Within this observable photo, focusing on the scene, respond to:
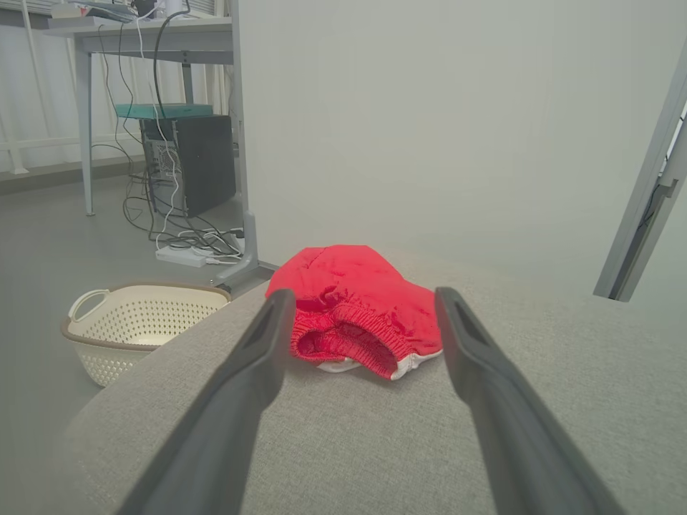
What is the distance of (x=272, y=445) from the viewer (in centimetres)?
23.6

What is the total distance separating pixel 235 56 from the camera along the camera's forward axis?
0.968 m

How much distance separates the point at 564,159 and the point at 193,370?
72.7 centimetres

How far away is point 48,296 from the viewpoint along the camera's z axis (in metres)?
1.111

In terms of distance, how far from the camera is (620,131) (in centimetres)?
60.4

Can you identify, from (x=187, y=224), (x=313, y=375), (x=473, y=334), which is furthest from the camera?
(x=187, y=224)

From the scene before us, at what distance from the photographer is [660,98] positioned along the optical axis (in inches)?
22.03

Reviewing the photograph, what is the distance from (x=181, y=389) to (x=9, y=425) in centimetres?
67.2

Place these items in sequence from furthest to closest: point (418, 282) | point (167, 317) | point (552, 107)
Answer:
point (167, 317), point (552, 107), point (418, 282)

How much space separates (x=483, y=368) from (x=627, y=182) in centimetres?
76.4

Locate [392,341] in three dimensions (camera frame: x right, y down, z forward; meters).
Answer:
(0.037, 0.064, 0.264)

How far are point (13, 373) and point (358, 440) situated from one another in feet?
3.133

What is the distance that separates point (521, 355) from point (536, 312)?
0.322 feet

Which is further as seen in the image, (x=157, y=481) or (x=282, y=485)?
(x=282, y=485)

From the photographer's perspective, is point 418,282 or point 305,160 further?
point 305,160

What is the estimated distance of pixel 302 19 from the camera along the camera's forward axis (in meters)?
0.856

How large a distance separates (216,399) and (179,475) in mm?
15

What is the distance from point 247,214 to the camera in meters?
1.153

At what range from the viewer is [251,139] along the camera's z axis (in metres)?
1.058

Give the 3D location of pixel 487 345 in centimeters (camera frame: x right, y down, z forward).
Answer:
(3.3, 2.0, 7.9)

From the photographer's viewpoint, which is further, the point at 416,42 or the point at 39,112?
the point at 39,112

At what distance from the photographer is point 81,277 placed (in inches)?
48.69

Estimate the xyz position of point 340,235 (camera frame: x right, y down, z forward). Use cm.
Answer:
(-1.0, -6.1, 100.6)
